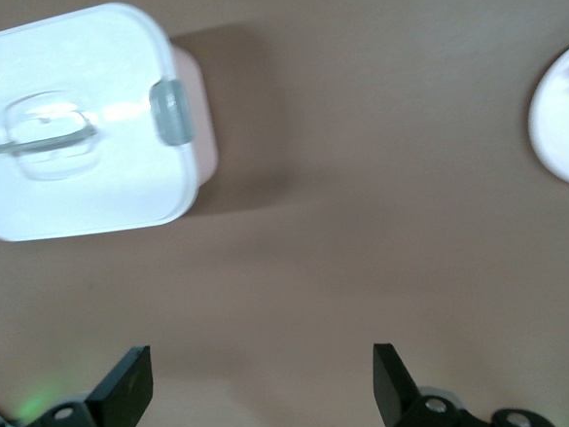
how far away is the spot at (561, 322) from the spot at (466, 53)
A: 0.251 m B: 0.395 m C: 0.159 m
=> B
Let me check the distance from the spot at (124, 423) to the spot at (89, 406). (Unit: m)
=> 0.018 m
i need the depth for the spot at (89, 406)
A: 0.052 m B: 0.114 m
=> B
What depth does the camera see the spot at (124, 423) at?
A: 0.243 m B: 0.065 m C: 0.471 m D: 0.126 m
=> D
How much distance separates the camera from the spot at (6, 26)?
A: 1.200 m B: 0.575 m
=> B
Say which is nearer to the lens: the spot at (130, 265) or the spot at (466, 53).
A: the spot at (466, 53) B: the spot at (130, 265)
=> A
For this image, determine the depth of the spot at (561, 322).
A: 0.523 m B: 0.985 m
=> A
